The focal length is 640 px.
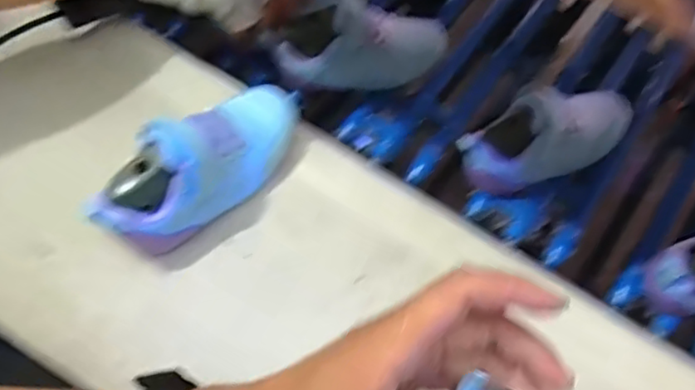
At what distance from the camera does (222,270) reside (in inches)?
18.79

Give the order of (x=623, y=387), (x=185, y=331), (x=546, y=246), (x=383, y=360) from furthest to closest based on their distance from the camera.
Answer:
(x=546, y=246) > (x=185, y=331) > (x=623, y=387) > (x=383, y=360)

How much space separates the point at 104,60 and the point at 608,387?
467mm

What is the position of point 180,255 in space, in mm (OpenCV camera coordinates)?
(-116, 44, 479)

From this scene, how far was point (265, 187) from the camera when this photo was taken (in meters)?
0.497

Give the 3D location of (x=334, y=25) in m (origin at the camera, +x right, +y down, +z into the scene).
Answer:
(-0.009, -0.144, 0.551)

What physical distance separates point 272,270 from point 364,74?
200 mm

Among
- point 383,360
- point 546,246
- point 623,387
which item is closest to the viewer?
point 383,360

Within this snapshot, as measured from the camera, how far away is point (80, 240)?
49.2 centimetres

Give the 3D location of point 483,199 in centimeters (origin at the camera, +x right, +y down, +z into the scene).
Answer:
(11.9, 0.4, 54.5)

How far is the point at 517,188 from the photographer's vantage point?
52.7 cm

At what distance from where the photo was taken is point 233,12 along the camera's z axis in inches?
21.17

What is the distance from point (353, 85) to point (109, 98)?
200mm

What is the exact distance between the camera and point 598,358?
1.393 ft

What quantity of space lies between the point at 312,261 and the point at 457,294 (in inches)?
8.22

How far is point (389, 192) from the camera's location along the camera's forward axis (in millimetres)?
486

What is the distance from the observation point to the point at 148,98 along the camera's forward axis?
0.556m

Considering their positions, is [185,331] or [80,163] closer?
[185,331]

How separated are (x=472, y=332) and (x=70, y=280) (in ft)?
0.997

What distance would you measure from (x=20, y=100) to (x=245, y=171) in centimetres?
20.9

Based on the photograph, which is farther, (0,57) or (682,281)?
(0,57)

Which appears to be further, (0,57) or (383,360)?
(0,57)

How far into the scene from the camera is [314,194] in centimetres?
48.7
